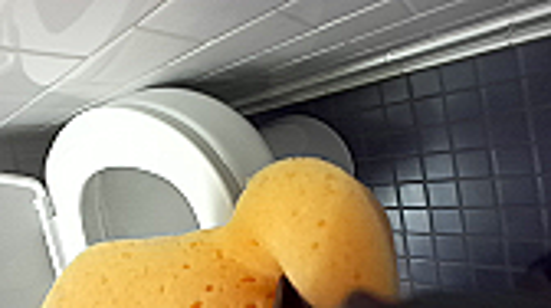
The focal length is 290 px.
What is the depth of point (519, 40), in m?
0.434
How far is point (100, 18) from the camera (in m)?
0.200
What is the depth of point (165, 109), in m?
0.286
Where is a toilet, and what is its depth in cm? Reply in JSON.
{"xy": [159, 155], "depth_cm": 28.1}
